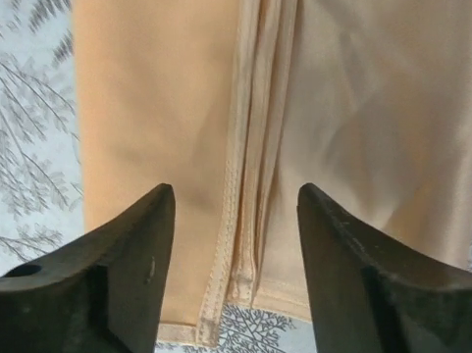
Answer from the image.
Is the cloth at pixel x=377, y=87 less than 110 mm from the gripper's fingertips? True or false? true
